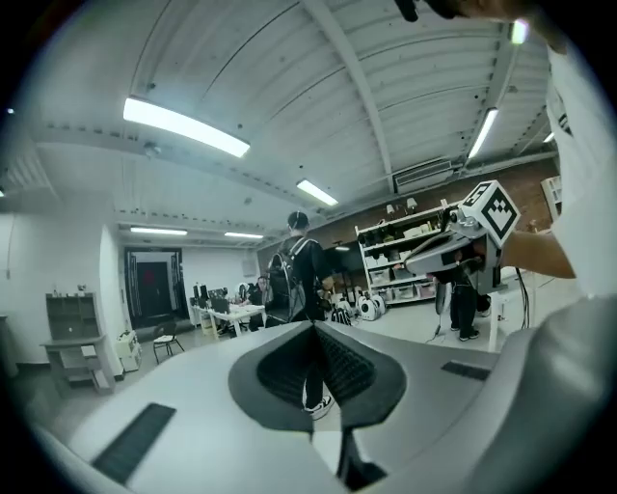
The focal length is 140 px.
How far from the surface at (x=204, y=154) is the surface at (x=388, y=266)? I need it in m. 3.98
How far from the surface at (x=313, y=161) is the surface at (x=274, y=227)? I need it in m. 3.22
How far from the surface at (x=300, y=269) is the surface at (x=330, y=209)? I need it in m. 3.43
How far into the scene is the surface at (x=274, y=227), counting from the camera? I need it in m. 5.08
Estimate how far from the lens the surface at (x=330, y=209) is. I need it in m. 4.16
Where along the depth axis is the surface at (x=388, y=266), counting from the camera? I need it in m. 3.08
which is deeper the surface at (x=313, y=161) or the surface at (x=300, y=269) surface at (x=313, y=161)
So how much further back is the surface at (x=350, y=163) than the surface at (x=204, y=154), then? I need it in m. 0.88
